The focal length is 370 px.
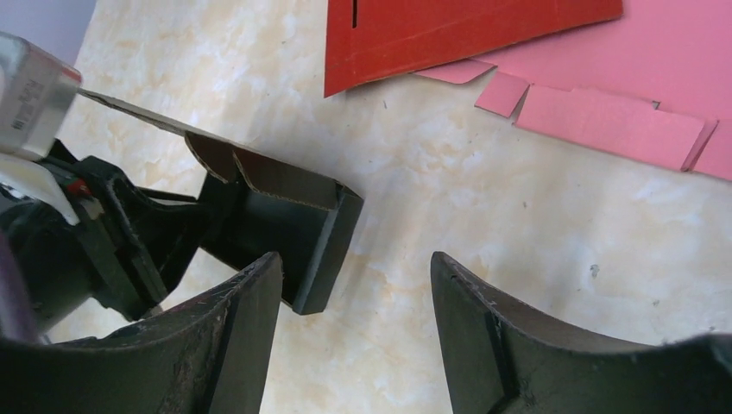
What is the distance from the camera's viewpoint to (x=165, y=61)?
422mm

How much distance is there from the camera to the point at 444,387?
199 millimetres

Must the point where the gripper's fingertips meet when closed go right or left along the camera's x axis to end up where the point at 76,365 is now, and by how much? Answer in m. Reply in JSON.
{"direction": "left", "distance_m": 0.030}

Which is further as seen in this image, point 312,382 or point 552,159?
point 312,382

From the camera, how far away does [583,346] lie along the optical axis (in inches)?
2.46

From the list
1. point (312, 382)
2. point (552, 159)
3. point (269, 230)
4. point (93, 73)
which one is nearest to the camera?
point (552, 159)

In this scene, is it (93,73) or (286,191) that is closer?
(286,191)

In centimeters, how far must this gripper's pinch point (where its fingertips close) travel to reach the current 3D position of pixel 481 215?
9.0

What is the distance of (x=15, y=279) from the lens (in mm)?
164

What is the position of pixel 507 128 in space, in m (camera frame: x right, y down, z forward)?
(0.078, -0.045, 0.206)

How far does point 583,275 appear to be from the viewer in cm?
17.5

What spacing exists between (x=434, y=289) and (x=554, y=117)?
113 mm

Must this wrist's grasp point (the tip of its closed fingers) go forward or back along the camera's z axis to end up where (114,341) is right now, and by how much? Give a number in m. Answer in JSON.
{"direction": "back", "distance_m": 0.085}

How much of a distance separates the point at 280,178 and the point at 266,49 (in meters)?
0.20

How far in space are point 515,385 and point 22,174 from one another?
0.21 m

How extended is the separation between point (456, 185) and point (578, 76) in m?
0.08

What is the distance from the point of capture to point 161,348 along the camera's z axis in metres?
0.06

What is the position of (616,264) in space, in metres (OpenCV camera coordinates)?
(0.115, 0.025, 0.169)

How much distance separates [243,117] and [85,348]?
0.31 meters

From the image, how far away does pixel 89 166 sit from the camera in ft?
0.59

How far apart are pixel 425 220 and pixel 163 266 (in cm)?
17.0

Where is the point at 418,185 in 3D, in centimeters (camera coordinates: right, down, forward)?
(3.2, -1.5, 22.9)

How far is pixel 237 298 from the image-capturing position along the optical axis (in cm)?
9.6

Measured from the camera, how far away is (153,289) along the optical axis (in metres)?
0.22

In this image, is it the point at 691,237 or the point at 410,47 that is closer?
the point at 691,237

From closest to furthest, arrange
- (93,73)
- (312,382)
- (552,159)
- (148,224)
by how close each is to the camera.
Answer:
(552,159) < (148,224) < (312,382) < (93,73)

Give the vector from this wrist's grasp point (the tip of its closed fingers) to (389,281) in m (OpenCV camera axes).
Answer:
(0.018, 0.023, 0.078)
